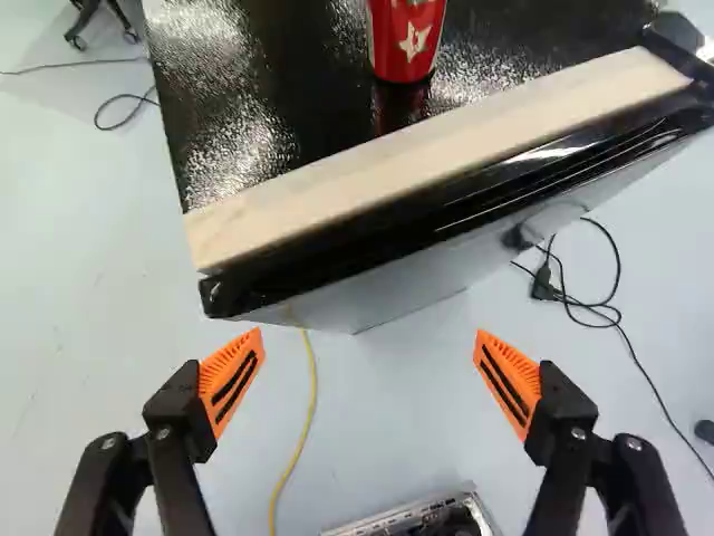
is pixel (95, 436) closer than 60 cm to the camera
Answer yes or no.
No
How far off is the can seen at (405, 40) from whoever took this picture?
About 19 cm
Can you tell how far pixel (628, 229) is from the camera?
About 100 cm
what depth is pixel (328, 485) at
About 86 cm
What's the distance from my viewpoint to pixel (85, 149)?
About 122 cm
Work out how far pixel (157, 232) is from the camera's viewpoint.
About 109 cm
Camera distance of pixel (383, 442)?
About 88 cm
